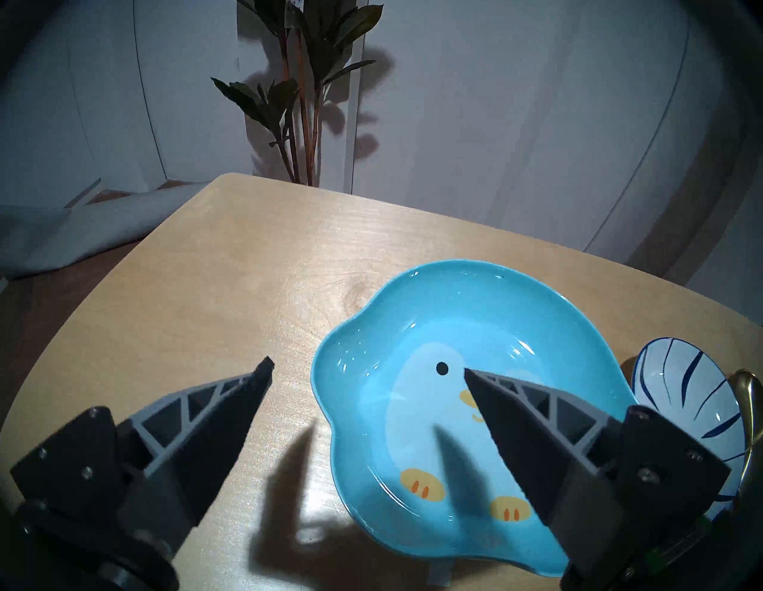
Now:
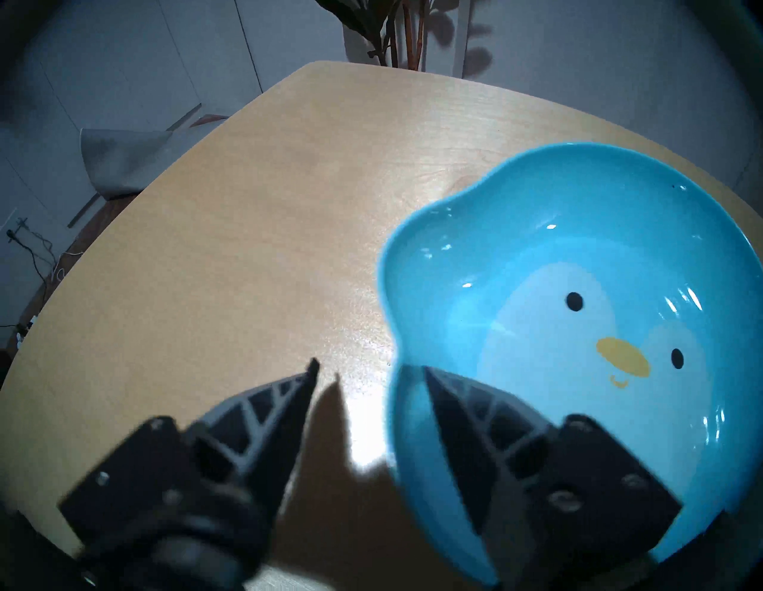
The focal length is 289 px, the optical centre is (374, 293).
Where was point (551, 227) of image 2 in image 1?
[420, 317]
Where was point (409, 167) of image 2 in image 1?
[316, 277]
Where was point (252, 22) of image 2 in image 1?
[156, 101]
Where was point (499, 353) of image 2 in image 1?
[395, 414]
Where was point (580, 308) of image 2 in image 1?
[446, 372]
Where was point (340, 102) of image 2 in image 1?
[254, 218]
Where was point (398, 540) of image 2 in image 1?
[349, 559]
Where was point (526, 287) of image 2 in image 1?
[407, 363]
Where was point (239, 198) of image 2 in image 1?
[174, 311]
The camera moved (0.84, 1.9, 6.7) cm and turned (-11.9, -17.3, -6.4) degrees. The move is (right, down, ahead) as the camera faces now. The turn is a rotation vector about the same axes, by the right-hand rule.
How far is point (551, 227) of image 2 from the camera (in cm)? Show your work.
Match in image 1: (420, 317)
Lens distortion: too large to triangulate
Estimated depth ~ 17.1 cm
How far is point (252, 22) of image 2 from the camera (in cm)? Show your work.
Match in image 1: (156, 101)
Lens distortion: too large to triangulate
Estimated depth ~ 134.9 cm
